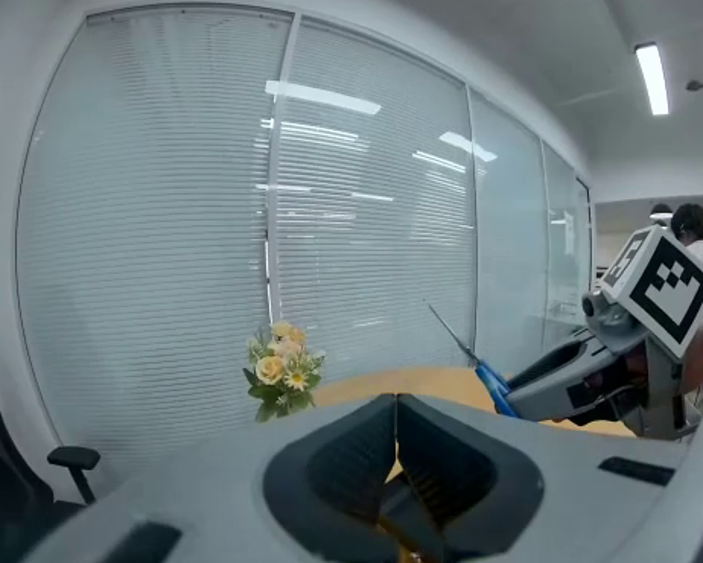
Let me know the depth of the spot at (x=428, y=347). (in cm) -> Maybe 113.8 cm.
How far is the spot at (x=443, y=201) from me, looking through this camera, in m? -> Roughly 1.121 m from the viewpoint.
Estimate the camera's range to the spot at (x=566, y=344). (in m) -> Approximately 0.154 m.
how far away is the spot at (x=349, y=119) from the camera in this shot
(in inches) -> The camera is 35.7 in from the spot at (x=349, y=119).
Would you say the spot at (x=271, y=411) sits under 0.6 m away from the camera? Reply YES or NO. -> YES
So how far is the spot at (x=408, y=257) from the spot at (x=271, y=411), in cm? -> It comes to 88.6 cm.
